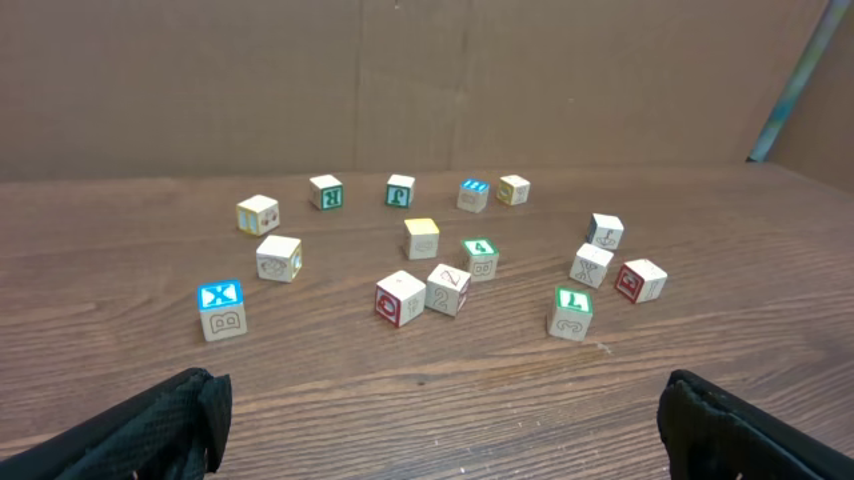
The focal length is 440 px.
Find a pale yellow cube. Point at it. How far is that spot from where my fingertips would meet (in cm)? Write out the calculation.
Where the fingertips would meet: at (424, 394), depth: about 9.5 cm
Pale yellow cube: at (420, 238), depth: about 43.5 cm
Forward = object depth - fingertip depth = 43.5 - 9.5 = 34.0 cm
Right of the fingertips: about -0.7 cm
Down from the fingertips: about -3.7 cm
Straight-line distance = sqrt(forward^2 + right^2 + down^2) = sqrt(34.0^2 + (-0.7)^2 + (-3.7)^2) = 34.2 cm
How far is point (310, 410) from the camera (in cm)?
28.1
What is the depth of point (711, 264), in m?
0.51
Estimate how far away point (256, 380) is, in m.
0.30
